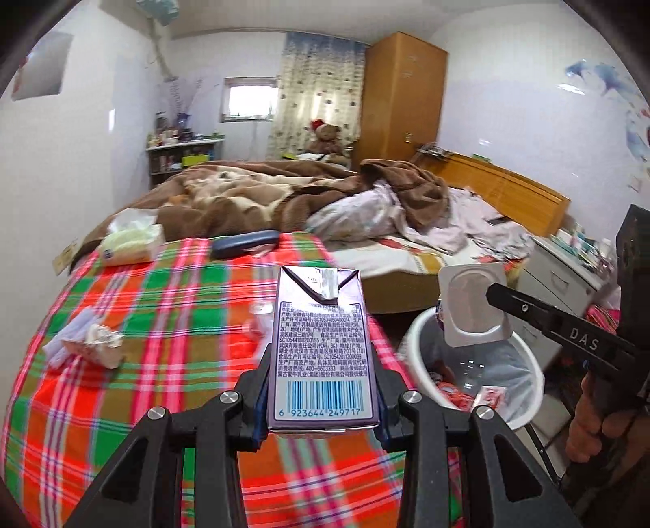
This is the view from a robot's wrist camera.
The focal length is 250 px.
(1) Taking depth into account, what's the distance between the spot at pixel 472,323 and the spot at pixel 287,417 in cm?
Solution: 14.8 centimeters.
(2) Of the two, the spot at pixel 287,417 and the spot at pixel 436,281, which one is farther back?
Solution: The spot at pixel 436,281.
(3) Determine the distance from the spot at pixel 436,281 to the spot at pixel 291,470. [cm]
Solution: 76.4 centimeters.
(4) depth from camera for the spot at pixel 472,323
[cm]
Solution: 15.7 centimeters.
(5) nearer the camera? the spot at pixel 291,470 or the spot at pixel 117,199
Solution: The spot at pixel 291,470.
